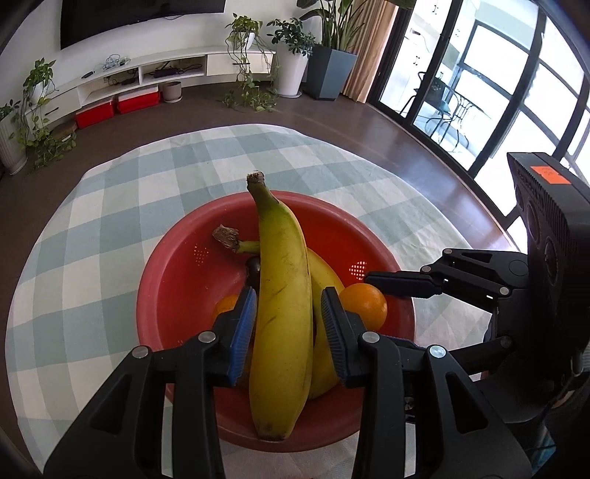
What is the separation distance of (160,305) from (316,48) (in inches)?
85.73

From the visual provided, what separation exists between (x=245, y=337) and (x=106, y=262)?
0.621 feet

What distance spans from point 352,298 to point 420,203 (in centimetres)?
27.7

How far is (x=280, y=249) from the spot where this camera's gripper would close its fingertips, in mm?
39

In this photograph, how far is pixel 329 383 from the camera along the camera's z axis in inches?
5.24

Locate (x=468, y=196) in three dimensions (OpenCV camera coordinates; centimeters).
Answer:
(156.7, -34.5, 148.8)

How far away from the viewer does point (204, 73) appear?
1283mm

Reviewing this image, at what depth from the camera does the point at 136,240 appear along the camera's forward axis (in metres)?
0.201

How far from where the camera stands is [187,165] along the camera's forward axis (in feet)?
0.932

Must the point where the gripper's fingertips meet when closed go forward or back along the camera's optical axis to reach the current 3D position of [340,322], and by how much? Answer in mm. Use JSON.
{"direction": "back", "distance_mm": 39}

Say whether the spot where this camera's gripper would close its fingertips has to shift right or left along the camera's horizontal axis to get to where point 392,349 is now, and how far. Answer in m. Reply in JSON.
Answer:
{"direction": "right", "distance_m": 0.039}

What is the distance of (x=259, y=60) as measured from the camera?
1.347m

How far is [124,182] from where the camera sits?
0.244 meters

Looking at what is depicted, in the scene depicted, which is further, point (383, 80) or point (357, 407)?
point (383, 80)

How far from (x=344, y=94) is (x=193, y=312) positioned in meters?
2.595

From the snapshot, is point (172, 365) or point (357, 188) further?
point (357, 188)

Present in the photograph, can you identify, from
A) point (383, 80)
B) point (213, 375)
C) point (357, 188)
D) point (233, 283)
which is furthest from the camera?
point (383, 80)

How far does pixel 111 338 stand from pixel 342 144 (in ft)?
5.035

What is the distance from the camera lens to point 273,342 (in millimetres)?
121

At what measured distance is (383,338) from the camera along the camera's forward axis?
0.251 feet

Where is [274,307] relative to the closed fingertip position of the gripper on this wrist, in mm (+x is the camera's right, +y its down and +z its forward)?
(-8, 9, 7)

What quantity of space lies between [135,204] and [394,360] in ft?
0.936

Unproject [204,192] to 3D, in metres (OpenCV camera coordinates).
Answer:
(-0.101, -0.054, 0.262)

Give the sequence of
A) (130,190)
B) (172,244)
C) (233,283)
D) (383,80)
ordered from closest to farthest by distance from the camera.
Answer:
(172,244), (233,283), (130,190), (383,80)

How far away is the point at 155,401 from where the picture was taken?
0.052 meters

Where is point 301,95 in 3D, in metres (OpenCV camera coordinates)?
(0.128, -1.332, 1.861)

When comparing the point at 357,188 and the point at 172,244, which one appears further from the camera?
the point at 357,188
